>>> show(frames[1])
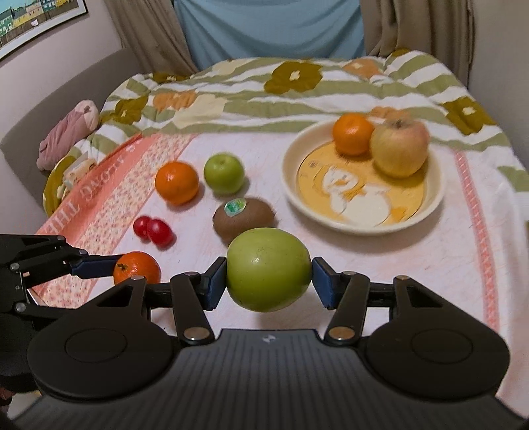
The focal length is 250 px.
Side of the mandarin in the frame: right.
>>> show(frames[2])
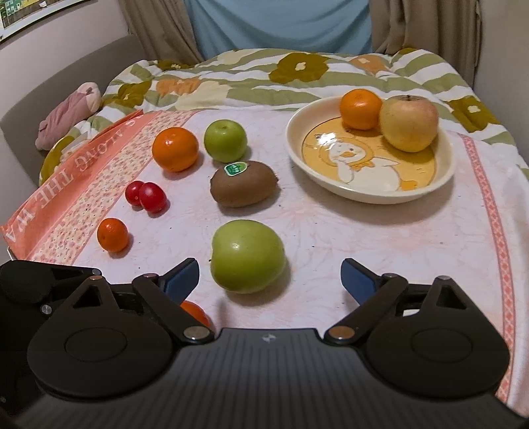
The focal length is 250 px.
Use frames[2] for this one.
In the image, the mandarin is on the right.
